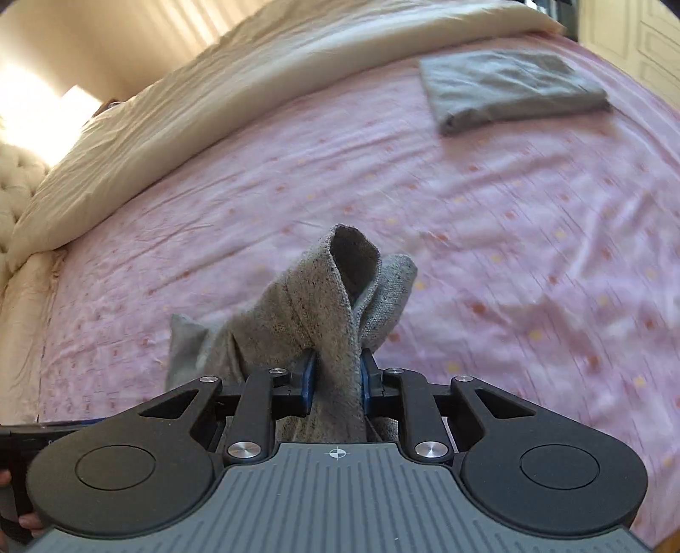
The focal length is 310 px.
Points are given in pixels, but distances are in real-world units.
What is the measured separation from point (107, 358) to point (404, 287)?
0.502m

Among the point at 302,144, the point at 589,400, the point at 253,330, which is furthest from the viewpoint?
the point at 302,144

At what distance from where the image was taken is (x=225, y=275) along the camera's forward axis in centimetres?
40.1

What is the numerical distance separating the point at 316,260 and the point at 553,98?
47.3cm

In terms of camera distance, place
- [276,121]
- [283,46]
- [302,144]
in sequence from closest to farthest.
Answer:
[302,144], [276,121], [283,46]

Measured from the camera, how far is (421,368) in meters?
0.261

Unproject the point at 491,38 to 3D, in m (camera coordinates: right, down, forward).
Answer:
(0.378, -0.599, 0.527)

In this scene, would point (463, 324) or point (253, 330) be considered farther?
point (463, 324)

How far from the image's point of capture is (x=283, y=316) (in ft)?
0.478

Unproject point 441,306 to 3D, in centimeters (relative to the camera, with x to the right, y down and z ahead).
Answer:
(9.8, 2.0, 28.3)

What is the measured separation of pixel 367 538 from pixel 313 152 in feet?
1.638

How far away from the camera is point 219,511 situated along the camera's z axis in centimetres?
4.0

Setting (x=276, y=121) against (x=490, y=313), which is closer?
(x=490, y=313)

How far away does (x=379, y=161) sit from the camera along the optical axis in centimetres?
41.0

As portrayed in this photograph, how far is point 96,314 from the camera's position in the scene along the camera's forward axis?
1.597ft

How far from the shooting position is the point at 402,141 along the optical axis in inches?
16.38

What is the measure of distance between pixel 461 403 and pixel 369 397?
0.092 feet

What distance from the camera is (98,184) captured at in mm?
655

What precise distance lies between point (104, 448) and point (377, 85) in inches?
25.70

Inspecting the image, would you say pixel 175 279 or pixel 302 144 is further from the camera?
pixel 302 144

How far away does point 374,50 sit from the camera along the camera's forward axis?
1.771 ft

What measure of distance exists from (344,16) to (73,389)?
1153 millimetres

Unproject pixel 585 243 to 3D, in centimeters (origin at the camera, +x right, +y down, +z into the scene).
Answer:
(25.9, -4.2, 25.1)
